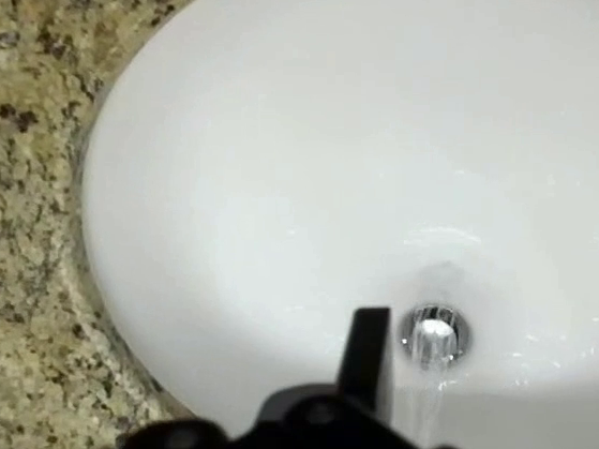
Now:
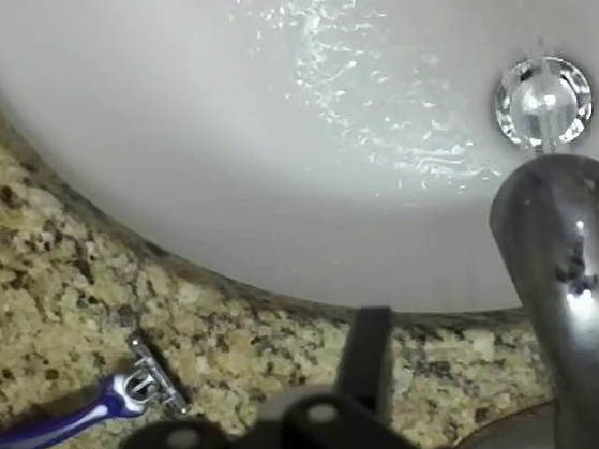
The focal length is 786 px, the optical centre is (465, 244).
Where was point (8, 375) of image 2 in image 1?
[20, 429]
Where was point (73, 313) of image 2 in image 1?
[86, 409]
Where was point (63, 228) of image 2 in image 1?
[105, 360]
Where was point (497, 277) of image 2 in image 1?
out of view
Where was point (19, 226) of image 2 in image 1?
[76, 349]
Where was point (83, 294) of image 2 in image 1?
[99, 401]
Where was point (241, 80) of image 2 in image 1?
[255, 311]
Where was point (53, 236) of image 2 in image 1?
[96, 362]
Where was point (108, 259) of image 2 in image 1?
[126, 388]
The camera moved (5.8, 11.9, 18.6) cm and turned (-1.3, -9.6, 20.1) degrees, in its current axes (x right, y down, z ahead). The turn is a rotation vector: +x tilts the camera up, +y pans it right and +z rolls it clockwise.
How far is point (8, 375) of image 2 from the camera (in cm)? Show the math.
In image 1: (20, 429)
Lens distortion: small
With the camera's turn undone = (20, 429) rotated by (1.3, 9.6, -20.1) degrees = (258, 508)
Shift in x = 258 - 8 = 250 px
Pixels from centre = 258 - 465 = -207 px
Depth = (focal length × move right - pixels from centre × move ahead) / shift = (786 × 5.8 - (-207) × 18.6) / 250 = (4558.8 - (-3850.2)) / 250 = 8409 / 250 = 33.6 cm
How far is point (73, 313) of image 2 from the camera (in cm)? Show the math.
In image 1: (86, 409)
Lens distortion: small
With the camera's turn undone = (86, 409) rotated by (1.3, 9.6, -20.1) degrees = (307, 473)
Shift in x = 307 - 73 = 234 px
Pixels from centre = 307 - 465 = -158 px
Depth = (focal length × move right - pixels from centre × move ahead) / shift = (786 × 5.8 - (-158) × 18.6) / 234 = (4558.8 - (-2938.8)) / 234 = 7497.6 / 234 = 32.0 cm
